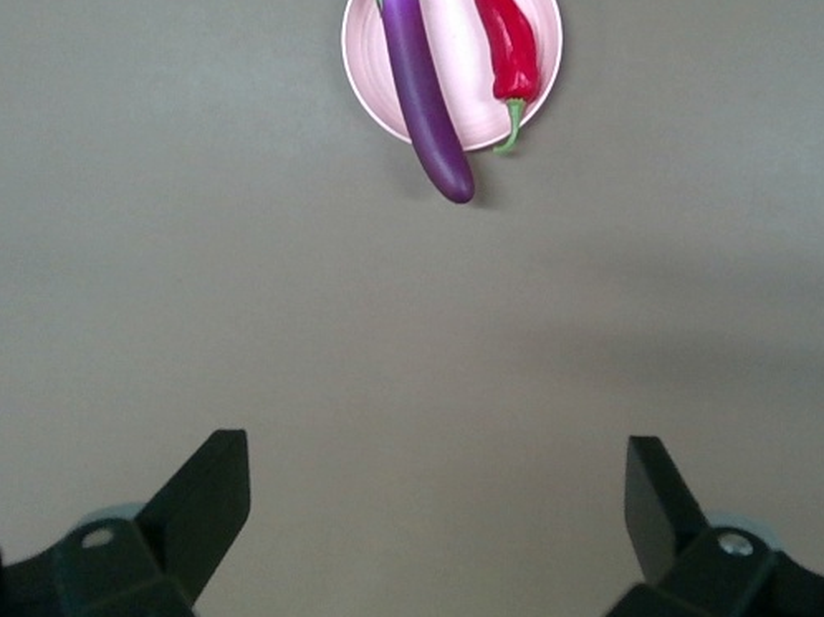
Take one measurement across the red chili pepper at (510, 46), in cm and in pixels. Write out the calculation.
Real size ≈ 4.1 cm
Edges: (489, 51), (535, 42)
Apparent size = √((535 − 489)² + (51 − 42)²) = 47 px
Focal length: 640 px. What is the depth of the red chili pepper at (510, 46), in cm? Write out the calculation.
Distance from the camera = focal length × real size ÷ apparent size = 640 × 4.1 ÷ 47 = 55.8 cm
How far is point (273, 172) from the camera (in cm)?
61.7
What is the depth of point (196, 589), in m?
0.125
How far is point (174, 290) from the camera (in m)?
0.630
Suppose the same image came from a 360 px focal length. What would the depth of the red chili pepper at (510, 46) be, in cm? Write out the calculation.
Distance from the camera = focal length × real size ÷ apparent size = 360 × 4.1 ÷ 47 = 31.4 cm
